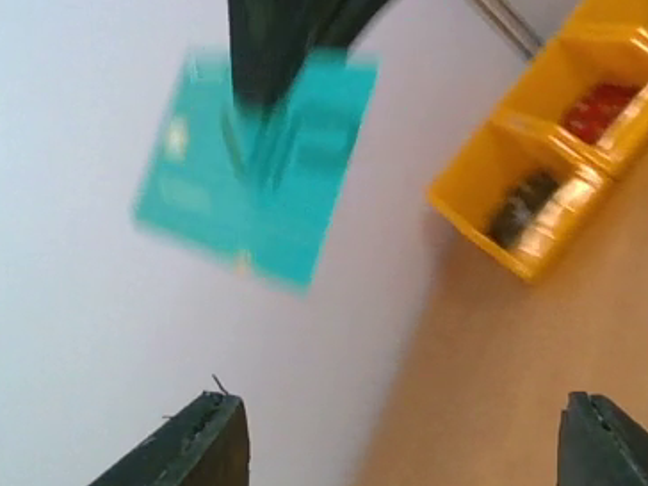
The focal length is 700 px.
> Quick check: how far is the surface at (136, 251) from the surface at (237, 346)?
0.126 metres
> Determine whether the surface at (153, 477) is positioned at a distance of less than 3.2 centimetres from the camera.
no
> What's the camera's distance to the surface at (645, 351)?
0.493 metres
